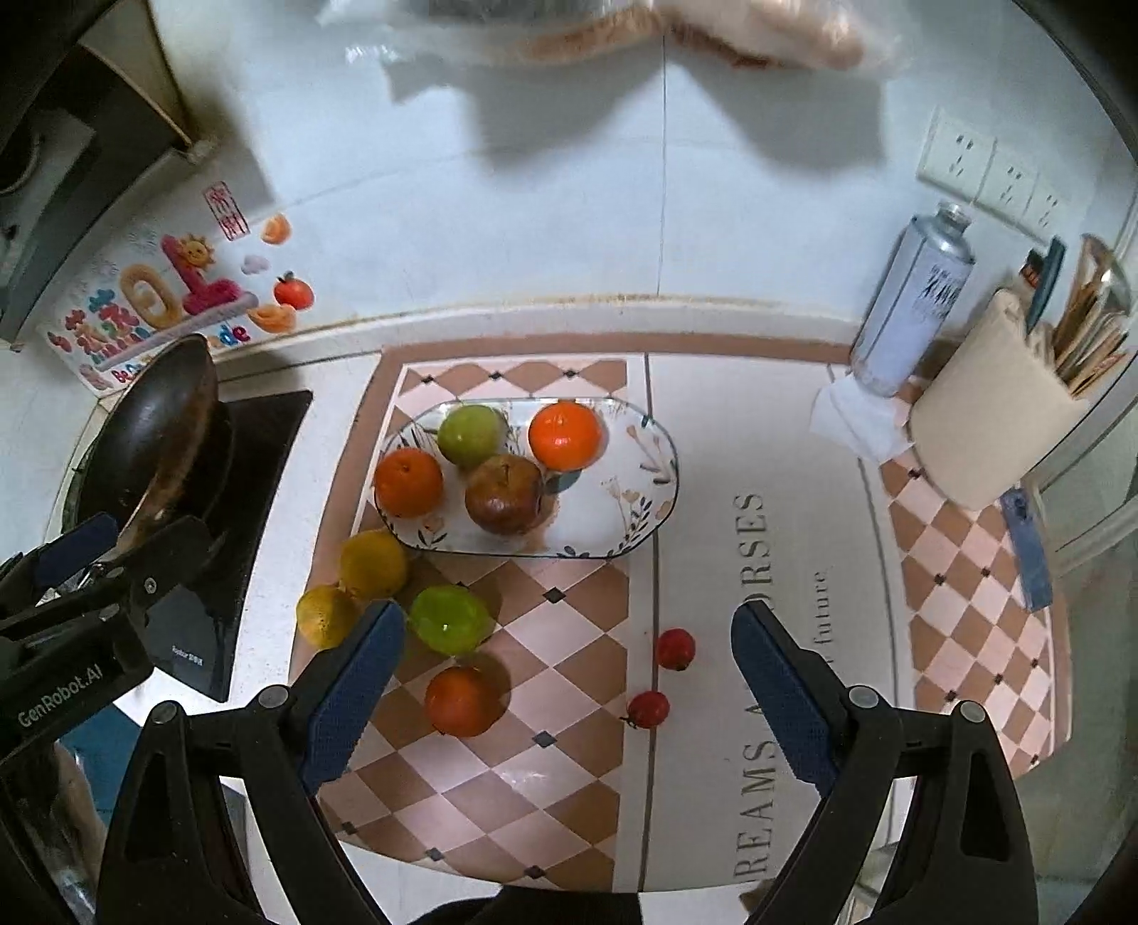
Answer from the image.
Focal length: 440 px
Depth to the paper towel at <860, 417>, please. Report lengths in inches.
15 in

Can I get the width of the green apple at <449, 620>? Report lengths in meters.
0.06 m

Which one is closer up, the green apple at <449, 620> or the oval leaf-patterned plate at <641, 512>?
the green apple

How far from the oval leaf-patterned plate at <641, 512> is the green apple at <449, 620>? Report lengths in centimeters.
18 cm

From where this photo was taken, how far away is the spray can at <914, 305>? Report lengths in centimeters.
31 cm

